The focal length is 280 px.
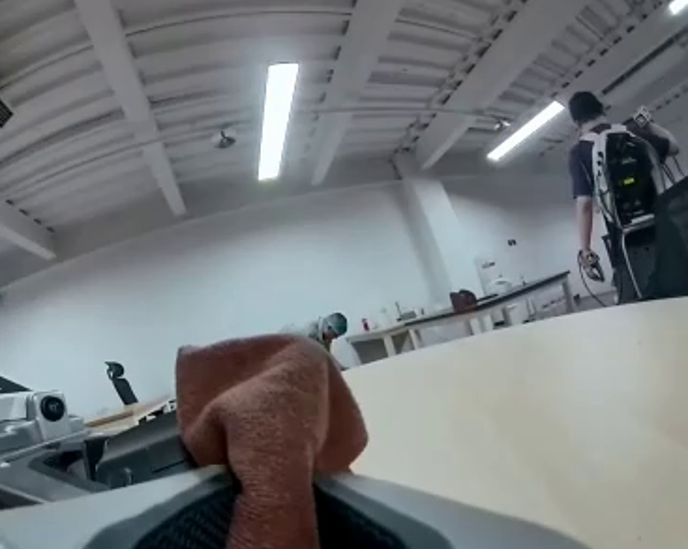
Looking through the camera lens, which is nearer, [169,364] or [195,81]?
[195,81]

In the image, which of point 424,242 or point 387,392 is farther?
point 424,242

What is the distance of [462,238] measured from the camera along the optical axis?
406.6 cm

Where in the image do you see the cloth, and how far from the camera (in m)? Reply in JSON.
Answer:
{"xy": [265, 415], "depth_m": 0.083}

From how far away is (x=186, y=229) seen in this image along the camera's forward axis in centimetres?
314.8

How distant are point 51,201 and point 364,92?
3529 millimetres

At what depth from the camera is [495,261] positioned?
421.7 centimetres

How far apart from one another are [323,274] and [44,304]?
11.994ft

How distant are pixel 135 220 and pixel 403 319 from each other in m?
3.42

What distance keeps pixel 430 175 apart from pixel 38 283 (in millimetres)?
5632

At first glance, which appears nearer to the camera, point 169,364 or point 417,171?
point 169,364

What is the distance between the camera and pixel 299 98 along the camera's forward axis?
2.62 meters

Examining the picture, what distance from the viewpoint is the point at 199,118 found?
2.29 metres

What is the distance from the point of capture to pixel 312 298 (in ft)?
11.15

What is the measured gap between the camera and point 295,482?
0.07 meters

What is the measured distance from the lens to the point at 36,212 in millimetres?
2035

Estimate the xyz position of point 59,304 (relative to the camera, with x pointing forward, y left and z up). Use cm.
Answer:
(237.4, 344.8, -21.0)

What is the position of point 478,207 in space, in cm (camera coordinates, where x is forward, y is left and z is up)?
(464.8, -220.6, 112.8)
